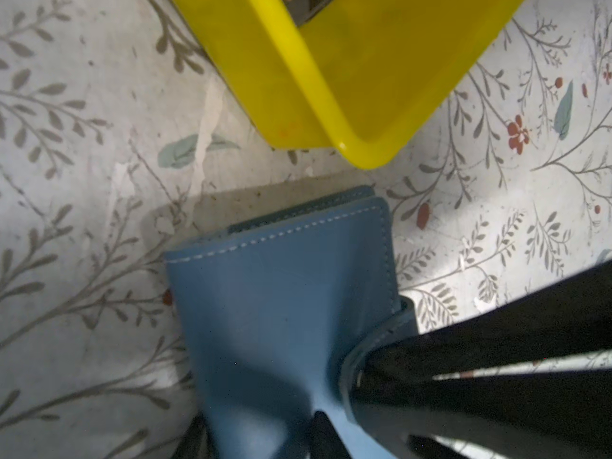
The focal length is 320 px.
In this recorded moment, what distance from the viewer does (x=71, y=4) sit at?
0.071 metres

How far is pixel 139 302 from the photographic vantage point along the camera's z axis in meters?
0.080

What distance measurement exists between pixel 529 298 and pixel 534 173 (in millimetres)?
154

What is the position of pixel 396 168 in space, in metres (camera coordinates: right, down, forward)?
(0.034, -0.022, 0.136)

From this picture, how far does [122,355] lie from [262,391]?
3.8cm

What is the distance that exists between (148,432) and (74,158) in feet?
0.235

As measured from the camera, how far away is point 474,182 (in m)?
0.165

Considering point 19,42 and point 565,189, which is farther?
point 565,189

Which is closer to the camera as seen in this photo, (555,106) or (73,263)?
(73,263)

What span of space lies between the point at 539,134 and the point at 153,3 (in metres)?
0.199

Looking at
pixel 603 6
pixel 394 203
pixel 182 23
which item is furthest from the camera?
pixel 603 6

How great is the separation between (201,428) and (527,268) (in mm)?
188

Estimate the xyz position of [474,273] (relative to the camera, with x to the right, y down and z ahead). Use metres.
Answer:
(0.079, 0.020, 0.168)

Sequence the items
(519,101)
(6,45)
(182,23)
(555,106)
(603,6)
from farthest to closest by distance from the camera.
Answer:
(603,6) → (555,106) → (519,101) → (182,23) → (6,45)

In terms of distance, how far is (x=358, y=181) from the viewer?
0.124 m

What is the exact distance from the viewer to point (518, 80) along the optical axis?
0.183 m

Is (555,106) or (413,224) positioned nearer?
(413,224)

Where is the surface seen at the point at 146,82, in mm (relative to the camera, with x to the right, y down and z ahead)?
(-42, -36, 81)

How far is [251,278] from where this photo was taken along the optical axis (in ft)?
0.256

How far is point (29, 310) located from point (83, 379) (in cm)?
2.1

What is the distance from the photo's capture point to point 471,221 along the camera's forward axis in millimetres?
165

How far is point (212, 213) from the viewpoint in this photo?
9.2 cm

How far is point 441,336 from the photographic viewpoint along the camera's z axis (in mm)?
79
